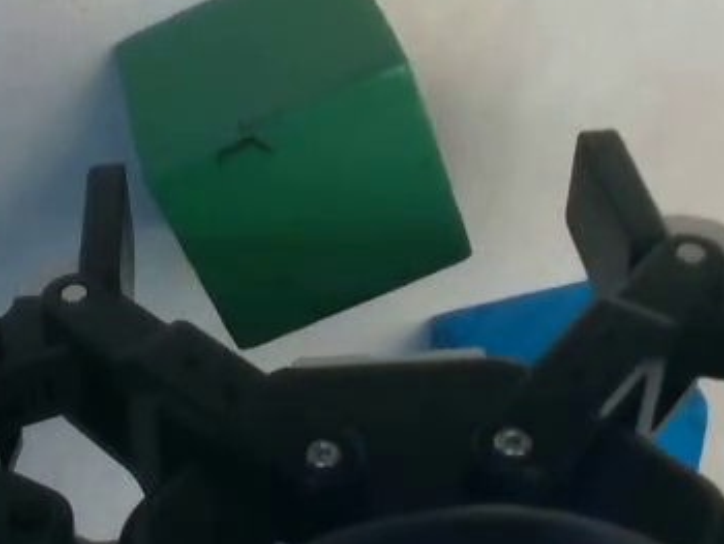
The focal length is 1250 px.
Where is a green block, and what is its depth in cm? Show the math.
Location: (288, 137)
Edges: (158, 207), (419, 91)
Span in pixels = sqrt((419 - 158)**2 + (207 - 91)**2) = 286 px
True span ~ 5.0 cm
Depth = focal length * true span / span in pixels = 1250 * 5.0 / 286 = 21.9 cm
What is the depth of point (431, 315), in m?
0.322
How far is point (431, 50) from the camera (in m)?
0.269
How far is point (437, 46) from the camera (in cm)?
26.8
